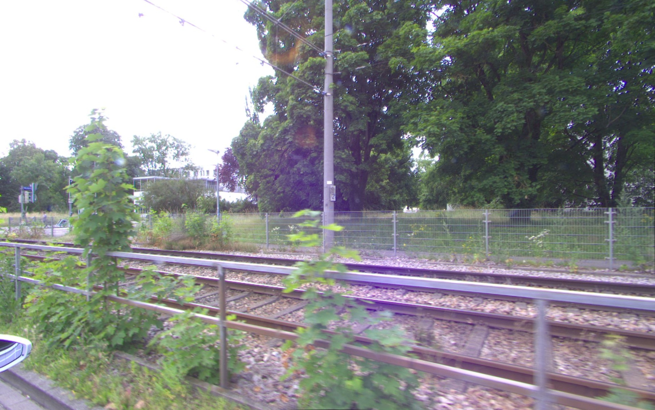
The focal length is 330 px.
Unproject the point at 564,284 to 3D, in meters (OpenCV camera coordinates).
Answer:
(4.46, 1.33, 6.33)

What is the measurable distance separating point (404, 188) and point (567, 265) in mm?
39161

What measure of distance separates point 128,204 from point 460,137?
1123 cm

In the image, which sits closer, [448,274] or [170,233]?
[448,274]

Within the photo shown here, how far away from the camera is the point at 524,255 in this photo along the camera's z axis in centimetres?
1039

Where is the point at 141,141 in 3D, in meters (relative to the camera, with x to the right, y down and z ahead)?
(-39.77, -14.13, 71.25)

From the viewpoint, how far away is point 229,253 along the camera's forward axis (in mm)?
12190

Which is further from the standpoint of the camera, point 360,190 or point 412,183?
point 412,183

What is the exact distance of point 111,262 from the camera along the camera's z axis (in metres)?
3.39

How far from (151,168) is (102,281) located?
2974 inches

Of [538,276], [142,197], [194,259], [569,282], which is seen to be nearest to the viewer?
[142,197]

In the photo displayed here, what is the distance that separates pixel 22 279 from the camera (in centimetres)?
453

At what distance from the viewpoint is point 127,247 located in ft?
11.3

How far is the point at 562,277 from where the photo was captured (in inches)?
284

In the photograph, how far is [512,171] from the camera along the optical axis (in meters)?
12.4

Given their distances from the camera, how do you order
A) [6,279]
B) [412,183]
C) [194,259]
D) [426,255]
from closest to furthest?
[6,279]
[426,255]
[194,259]
[412,183]

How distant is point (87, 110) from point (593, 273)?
31.3ft

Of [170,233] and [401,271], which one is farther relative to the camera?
[170,233]

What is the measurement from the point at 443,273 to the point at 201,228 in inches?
432

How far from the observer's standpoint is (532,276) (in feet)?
24.5

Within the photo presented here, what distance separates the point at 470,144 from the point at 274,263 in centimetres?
793

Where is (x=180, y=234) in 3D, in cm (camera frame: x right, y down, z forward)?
(-631, 94, 1432)

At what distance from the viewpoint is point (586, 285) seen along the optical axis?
614cm
